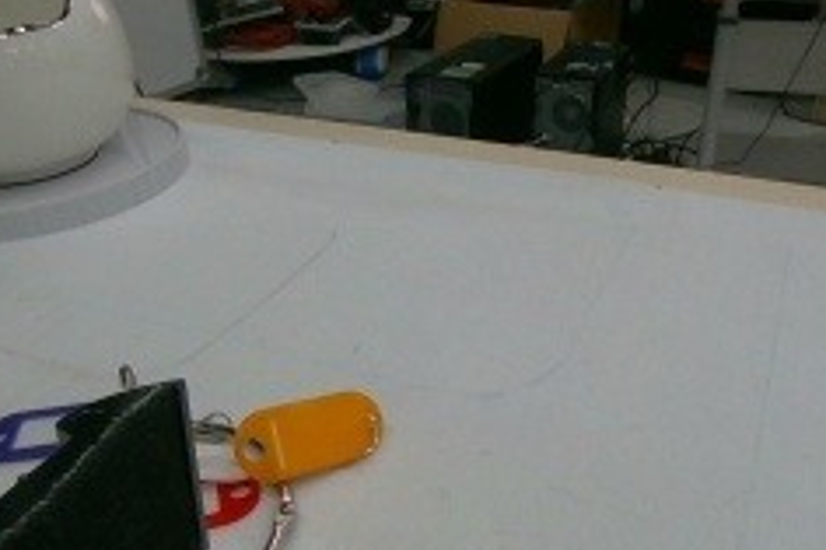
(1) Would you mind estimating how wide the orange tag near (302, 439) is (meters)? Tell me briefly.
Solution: Side to side, the width of the orange tag near (302, 439) is about 0.020 m.
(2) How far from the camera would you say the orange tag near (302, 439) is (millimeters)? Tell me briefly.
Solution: The distance from the camera to the orange tag near (302, 439) is 225 mm.
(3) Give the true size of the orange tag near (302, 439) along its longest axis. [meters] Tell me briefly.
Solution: The span of the orange tag near (302, 439) along its longest direction is 0.043 m.
